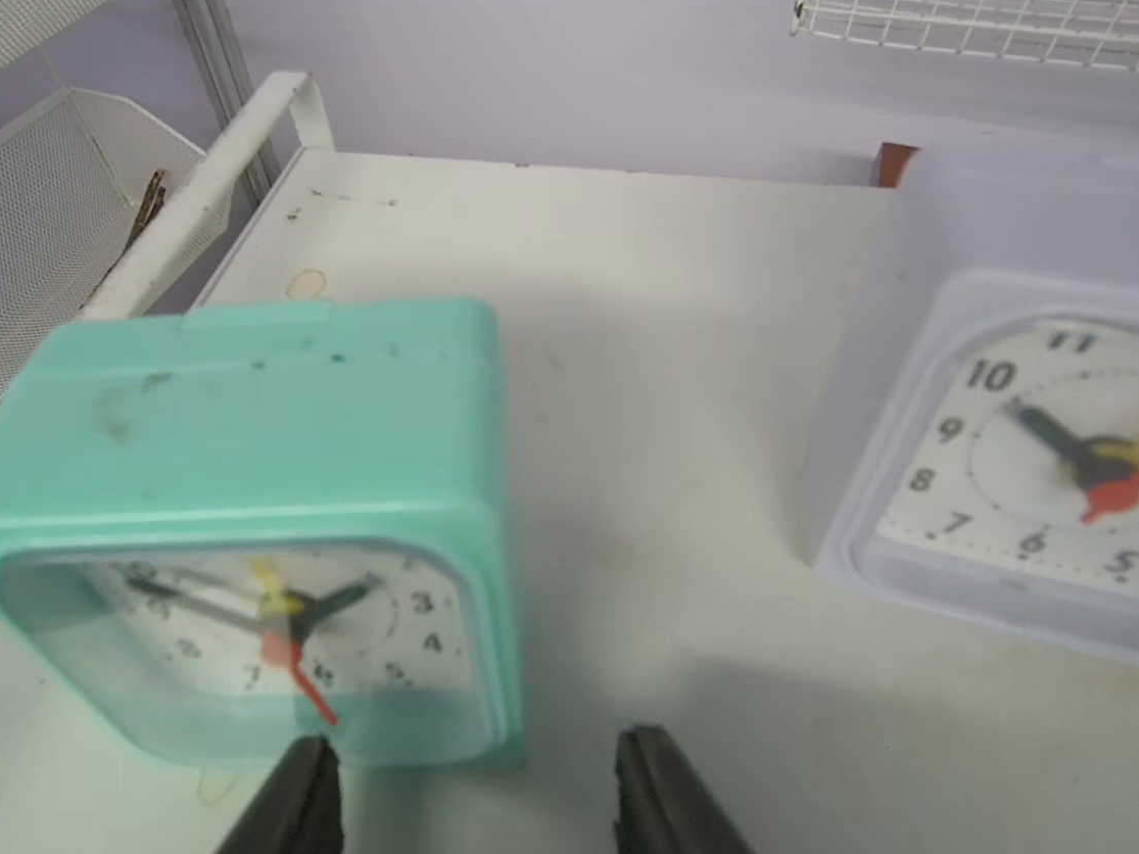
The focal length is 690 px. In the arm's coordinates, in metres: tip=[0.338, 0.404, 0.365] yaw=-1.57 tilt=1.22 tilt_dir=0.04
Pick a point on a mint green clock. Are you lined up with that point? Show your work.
Mint green clock: at (222, 507)
Going straight down, the gripper lands at: (477, 768)
Gap right in the picture ≈ -0.019 m
Gap up in the picture ≈ 0.008 m
Picture right, in the arm's axes = (cos(yaw), sin(yaw)) = (cos(-1.57), sin(-1.57)) = (0.001, -1.000)
Picture up, in the arm's axes = (-sin(yaw), cos(yaw)) = (1.000, 0.001)
Move = gap right · picture right + gap up · picture up = -0.019 · (0.001, -1.000) + 0.008 · (1.000, 0.001) = (0.008, 0.019) m
Goal = tip + move = (0.338, 0.404) + (0.008, 0.019) = (0.346, 0.423) m
Length of the move = √(0.008² + 0.019²) = 0.021 m
Lined up (within 0.02 m)? 0.021 ≥ 0.02, so no
